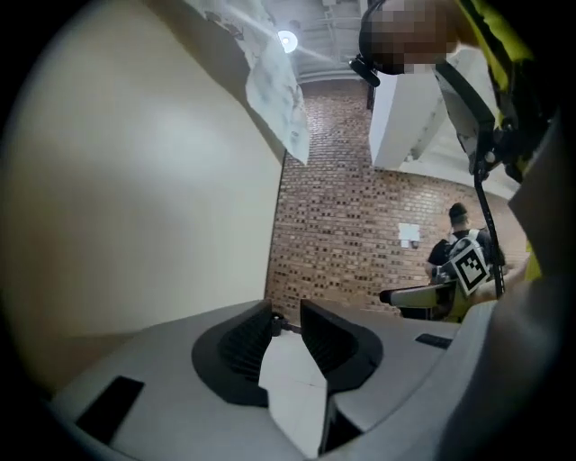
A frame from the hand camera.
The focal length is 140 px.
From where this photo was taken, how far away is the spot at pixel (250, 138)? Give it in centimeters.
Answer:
Approximately 20.9 centimeters.
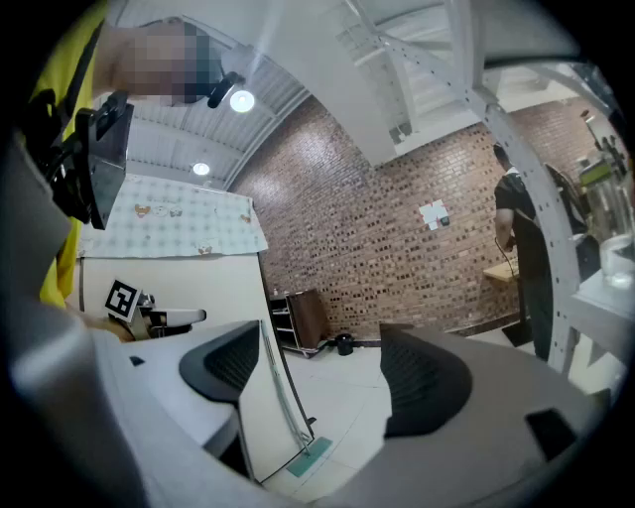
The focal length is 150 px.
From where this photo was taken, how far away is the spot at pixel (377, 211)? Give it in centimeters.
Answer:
Approximately 183.6 centimeters.
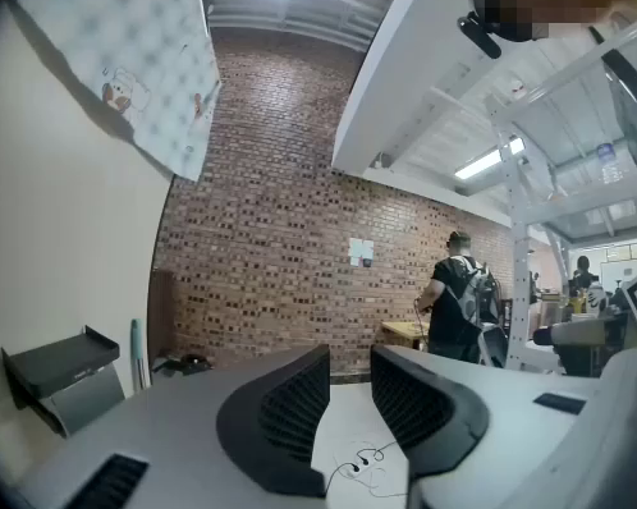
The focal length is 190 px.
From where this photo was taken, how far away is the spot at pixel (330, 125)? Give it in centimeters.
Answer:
Approximately 207.3 centimeters.
